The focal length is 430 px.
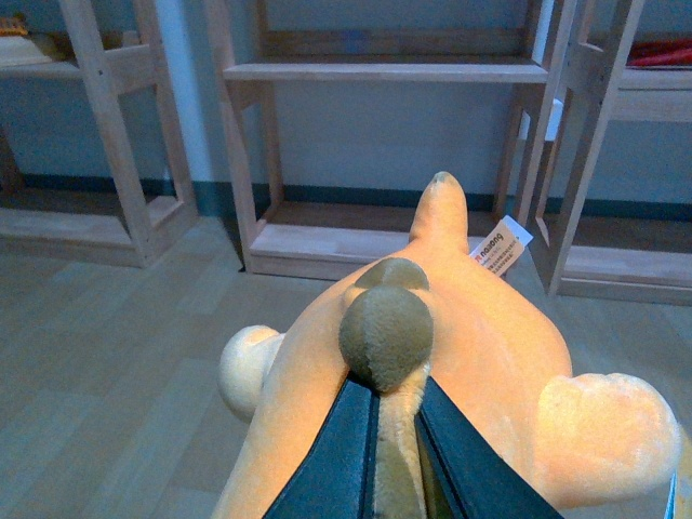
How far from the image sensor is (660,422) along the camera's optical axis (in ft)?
0.46

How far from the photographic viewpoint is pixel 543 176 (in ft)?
3.92

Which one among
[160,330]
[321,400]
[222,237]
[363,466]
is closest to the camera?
[363,466]

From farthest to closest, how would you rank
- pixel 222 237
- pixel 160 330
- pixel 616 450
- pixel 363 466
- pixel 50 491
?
1. pixel 222 237
2. pixel 160 330
3. pixel 50 491
4. pixel 616 450
5. pixel 363 466

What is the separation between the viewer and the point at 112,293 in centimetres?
103.2

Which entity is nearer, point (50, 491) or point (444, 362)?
point (444, 362)

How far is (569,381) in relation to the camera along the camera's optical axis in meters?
0.15

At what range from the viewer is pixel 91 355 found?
86.9 centimetres

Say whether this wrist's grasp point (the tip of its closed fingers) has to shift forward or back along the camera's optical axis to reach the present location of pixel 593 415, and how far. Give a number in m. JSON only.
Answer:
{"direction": "forward", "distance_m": 0.039}

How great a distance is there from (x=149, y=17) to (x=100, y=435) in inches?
37.57

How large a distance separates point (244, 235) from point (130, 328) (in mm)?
368

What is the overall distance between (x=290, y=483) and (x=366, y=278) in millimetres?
56

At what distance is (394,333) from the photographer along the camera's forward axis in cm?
8.0

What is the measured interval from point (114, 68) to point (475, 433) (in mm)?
1153

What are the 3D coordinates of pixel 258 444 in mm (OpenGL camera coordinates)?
(-20, -43, -101)

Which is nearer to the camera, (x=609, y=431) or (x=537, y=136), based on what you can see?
(x=609, y=431)

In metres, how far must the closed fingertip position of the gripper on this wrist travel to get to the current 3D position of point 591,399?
0.09

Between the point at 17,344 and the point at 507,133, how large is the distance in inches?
51.61

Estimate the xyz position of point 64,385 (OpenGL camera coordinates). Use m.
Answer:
(-0.532, -0.231, -0.805)

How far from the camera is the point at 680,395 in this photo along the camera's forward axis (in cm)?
76.0

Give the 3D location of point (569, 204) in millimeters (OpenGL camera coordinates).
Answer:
(513, 134, -979)

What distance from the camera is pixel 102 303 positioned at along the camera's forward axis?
3.287 ft

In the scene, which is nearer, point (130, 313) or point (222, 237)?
point (130, 313)

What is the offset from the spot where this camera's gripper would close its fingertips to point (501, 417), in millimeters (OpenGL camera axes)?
(34, -19, -14)

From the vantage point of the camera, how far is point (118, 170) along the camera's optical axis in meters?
1.04

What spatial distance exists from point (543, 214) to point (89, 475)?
1.22 meters

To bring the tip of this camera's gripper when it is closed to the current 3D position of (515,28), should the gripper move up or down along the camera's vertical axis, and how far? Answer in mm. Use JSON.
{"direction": "up", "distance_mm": 616}
